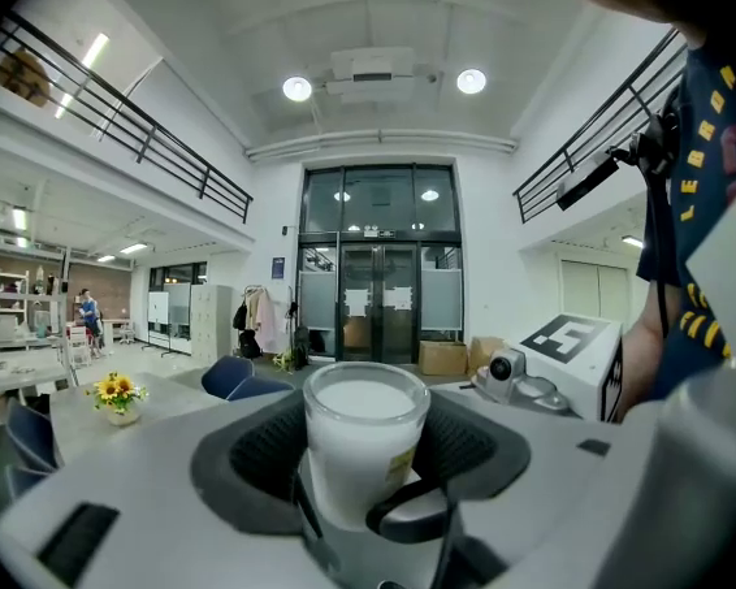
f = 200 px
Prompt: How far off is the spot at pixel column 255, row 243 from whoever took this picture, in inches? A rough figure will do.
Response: Its depth is about 157 in.

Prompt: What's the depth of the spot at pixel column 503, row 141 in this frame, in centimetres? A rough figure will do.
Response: It's roughly 323 cm from the lens.

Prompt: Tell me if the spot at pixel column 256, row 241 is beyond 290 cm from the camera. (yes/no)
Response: yes

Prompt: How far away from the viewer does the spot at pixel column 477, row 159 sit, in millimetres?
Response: The depth is 3764 mm.

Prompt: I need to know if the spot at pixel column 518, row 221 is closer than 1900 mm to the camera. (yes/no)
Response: no

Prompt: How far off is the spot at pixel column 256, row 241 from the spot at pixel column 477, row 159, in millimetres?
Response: Just about 5464 mm.

